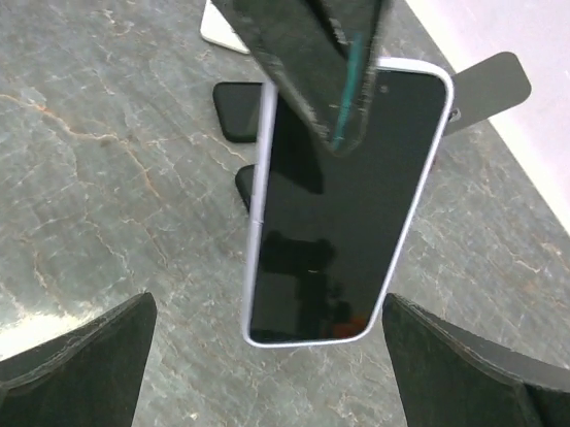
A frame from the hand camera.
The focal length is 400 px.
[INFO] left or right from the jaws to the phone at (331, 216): right
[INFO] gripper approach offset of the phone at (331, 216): 47 mm
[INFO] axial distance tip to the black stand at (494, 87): 334 mm
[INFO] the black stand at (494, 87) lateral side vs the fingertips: right
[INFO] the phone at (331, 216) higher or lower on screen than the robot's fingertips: higher
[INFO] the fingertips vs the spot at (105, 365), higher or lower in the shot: higher
